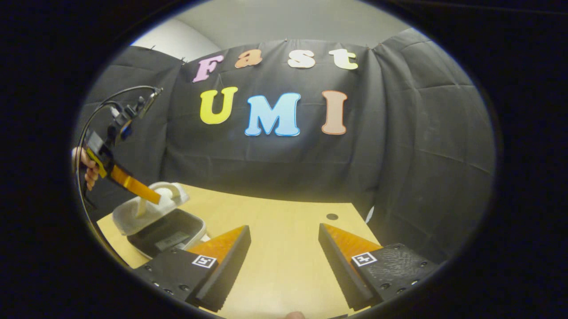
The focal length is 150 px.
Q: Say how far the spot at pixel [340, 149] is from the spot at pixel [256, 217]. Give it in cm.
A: Around 61.7 cm.
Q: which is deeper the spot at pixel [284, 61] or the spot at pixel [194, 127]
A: The spot at pixel [194, 127].
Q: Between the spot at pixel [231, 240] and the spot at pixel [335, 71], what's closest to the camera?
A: The spot at pixel [231, 240].
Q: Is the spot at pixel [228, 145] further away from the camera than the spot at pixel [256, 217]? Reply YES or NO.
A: YES.
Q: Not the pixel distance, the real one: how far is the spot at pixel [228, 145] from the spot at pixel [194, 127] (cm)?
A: Around 35.5 cm.
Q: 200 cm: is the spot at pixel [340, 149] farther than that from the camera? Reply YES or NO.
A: NO.
